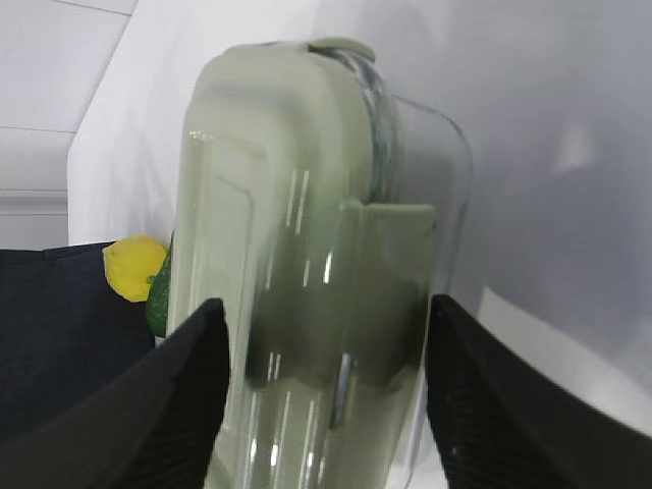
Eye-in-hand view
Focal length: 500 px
1. How far in front of the end effector tip, along its axis, is the lemon at pixel (133, 267)? Round it.
9 inches
2. What lateral correction lines the TCP up with the lemon at pixel (133, 267)? Round it.
5 inches to the left
